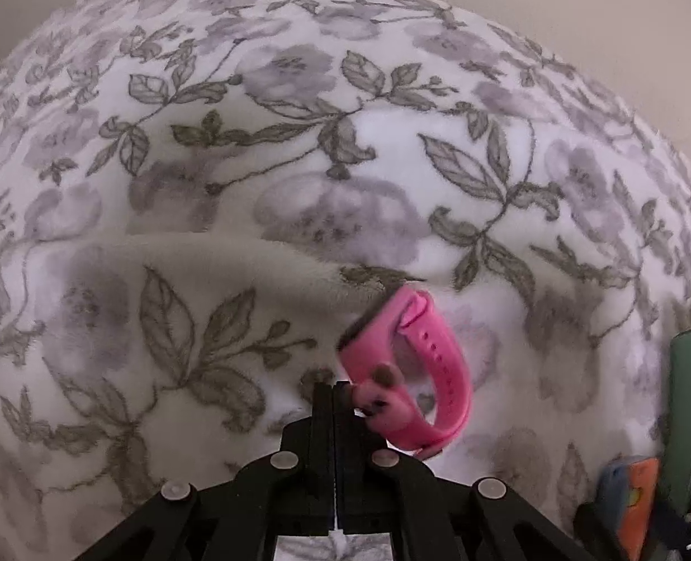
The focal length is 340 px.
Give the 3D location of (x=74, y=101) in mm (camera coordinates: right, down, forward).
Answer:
(-208, -146, 178)

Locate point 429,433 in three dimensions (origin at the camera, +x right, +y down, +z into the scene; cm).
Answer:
(2.5, 4.4, 9.1)

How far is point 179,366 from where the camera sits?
0.418ft

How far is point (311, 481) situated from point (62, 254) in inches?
6.44

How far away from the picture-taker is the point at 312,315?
5.52 inches

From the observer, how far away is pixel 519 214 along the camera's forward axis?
0.546ft

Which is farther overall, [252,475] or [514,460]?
[514,460]

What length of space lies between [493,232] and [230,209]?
12.9 cm

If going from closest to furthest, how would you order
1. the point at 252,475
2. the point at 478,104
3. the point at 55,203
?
the point at 252,475 → the point at 55,203 → the point at 478,104

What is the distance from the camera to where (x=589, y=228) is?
0.559 feet

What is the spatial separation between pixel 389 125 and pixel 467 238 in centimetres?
7.7

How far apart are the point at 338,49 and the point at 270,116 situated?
84 millimetres

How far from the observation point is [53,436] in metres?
0.107

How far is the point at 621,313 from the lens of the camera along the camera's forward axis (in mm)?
155

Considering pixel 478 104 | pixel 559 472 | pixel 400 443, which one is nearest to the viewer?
pixel 400 443

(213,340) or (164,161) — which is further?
(164,161)

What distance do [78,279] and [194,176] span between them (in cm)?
7.9

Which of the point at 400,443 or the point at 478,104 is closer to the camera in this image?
the point at 400,443

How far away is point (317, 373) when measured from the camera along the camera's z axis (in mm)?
133

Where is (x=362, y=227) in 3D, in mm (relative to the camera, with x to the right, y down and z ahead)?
(8, -24, 155)

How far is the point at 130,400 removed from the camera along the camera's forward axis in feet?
0.393

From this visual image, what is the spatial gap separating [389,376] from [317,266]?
71 mm

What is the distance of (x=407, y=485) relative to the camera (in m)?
0.066
